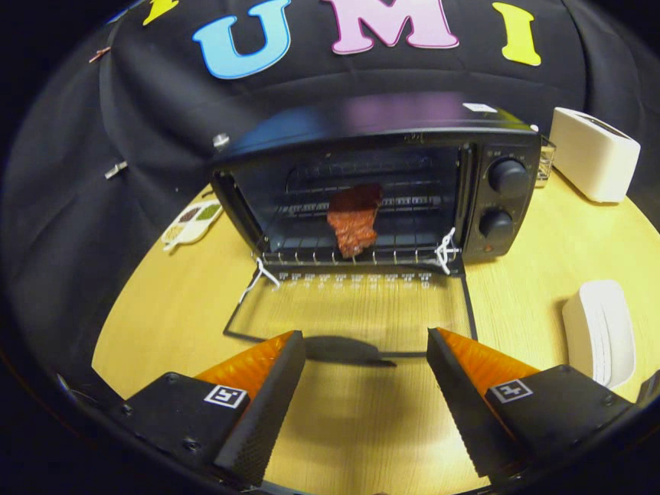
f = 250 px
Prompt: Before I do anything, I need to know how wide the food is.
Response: 5.3 cm

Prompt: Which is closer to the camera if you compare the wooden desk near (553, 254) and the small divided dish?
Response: the wooden desk

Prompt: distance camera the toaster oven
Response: 32.9 cm

